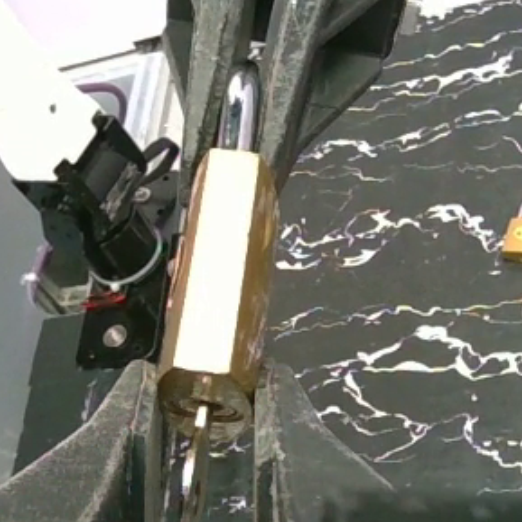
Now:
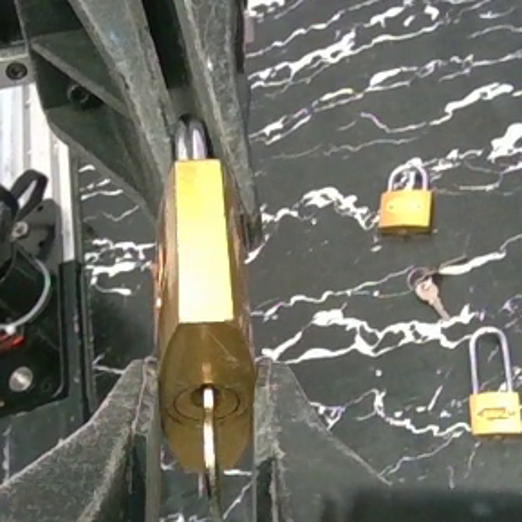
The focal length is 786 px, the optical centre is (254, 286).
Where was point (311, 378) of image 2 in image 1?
[400, 390]
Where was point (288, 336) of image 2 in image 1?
[385, 344]
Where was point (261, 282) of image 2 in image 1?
[369, 286]
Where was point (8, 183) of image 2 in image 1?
[142, 146]
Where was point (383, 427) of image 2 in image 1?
[469, 453]
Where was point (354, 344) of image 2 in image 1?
[454, 364]
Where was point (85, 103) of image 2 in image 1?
moved
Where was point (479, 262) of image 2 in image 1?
out of view
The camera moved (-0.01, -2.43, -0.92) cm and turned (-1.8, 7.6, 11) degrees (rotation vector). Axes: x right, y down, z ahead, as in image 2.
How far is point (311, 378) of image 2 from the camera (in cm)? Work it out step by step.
In image 1: (400, 390)
Lens distortion: small
With the camera's turn undone = (400, 390) rotated by (1.8, -7.6, -11) degrees = (309, 344)
Parallax in y = 344 - 378 = -34 px
Pixels from centre = 344 - 286 = 58 px
Depth = (focal length × move down - pixels from centre × move ahead) / parallax = (786 × (-2.43) - 58 × (-0.92)) / (-34) = (-1909.98 - (-53.36)) / (-34) = -1856.62 / (-34) = 54.6 cm
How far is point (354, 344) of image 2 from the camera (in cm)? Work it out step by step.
In image 1: (454, 364)
Lens distortion: small
With the camera's turn undone = (454, 364) rotated by (1.8, -7.6, -11) degrees = (355, 309)
Parallax in y = 309 - 344 = -35 px
Pixels from centre = 309 - 286 = 23 px
Depth = (focal length × move down - pixels from centre × move ahead) / parallax = (786 × (-2.43) - 23 × (-0.92)) / (-35) = (-1909.98 - (-21.16)) / (-35) = -1888.82 / (-35) = 54.0 cm
